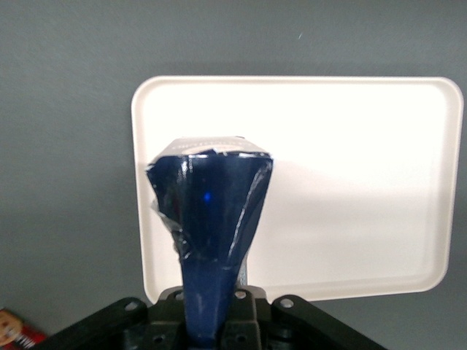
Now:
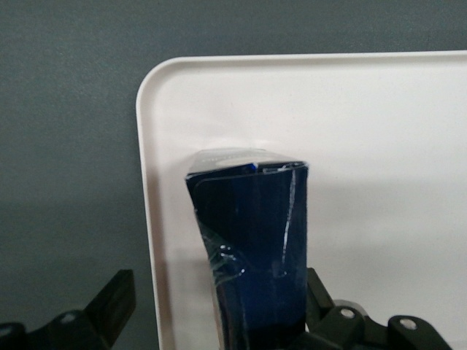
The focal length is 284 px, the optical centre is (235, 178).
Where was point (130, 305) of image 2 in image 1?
on the gripper
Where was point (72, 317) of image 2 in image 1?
on the gripper
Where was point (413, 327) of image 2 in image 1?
on the gripper
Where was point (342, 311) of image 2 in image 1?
on the gripper
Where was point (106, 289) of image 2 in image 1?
on the gripper
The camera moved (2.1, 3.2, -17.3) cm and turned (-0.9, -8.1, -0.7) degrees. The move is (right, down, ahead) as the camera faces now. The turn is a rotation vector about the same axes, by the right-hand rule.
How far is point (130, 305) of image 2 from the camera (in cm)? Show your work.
In image 1: it moves with the camera, so can't triangulate
Depth by eye ≈ 14.2 cm
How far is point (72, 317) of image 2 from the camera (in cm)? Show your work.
In image 1: it moves with the camera, so can't triangulate
Depth by eye ≈ 10.4 cm
